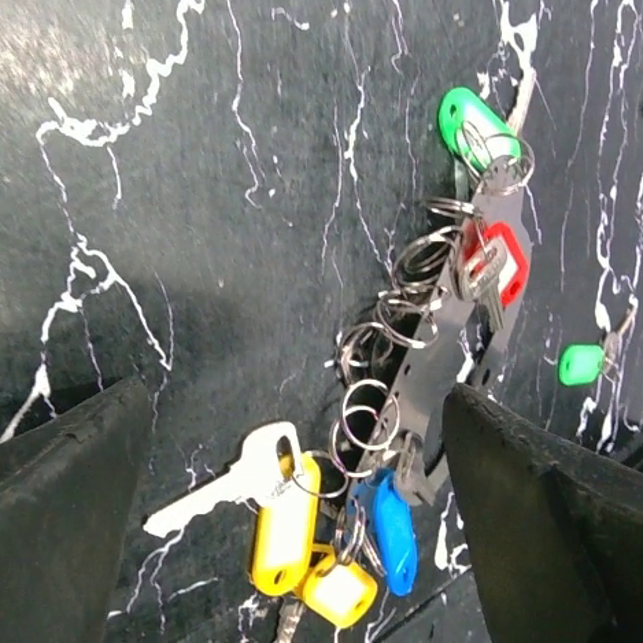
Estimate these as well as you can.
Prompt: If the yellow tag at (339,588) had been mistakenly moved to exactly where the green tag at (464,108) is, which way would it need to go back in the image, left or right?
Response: Left.

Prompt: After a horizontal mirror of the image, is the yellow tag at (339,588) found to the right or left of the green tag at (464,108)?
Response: Right.

